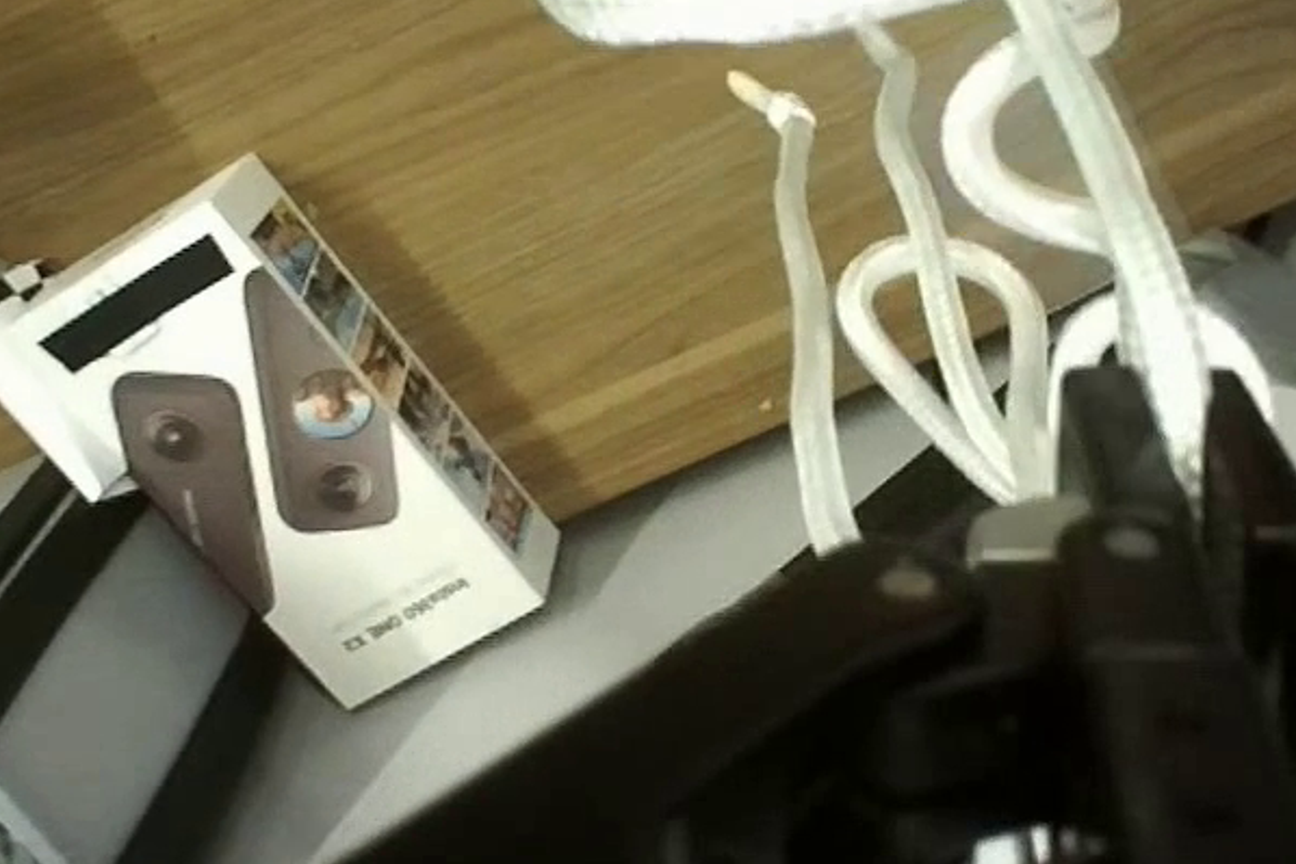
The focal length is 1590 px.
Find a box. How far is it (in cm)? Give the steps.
Pixel: (202, 371)
Endpoints: (104, 249), (434, 661)
Apparent size = sqrt((434 - 104)^2 + (661 - 249)^2) = 528 px
True size: about 23.5 cm
Distance from the camera = focal length * true size / apparent size = 1590 * 23.5 / 528 = 70.8 cm
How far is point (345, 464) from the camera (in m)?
0.690
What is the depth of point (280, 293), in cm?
65.8
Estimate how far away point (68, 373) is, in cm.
66.6
